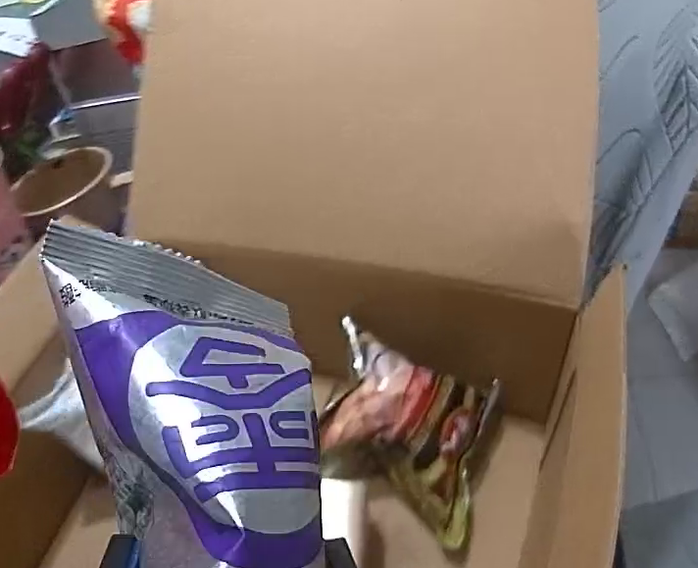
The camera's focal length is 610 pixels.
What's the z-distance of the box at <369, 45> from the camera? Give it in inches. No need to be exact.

About 10 inches.

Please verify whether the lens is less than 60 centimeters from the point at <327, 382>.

yes

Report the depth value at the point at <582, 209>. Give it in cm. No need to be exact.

24 centimeters, roughly.

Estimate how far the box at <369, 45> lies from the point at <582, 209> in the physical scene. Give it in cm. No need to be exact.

Roughly 12 centimeters.

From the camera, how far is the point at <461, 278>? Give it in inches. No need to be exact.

About 10 inches from the camera.

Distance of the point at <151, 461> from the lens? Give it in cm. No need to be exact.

Around 9 centimeters.

